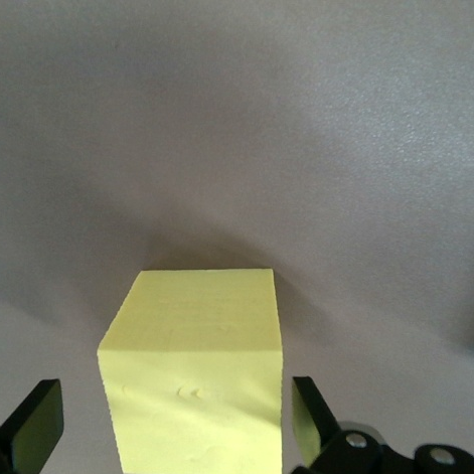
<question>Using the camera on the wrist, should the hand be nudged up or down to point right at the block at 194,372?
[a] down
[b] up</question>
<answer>b</answer>
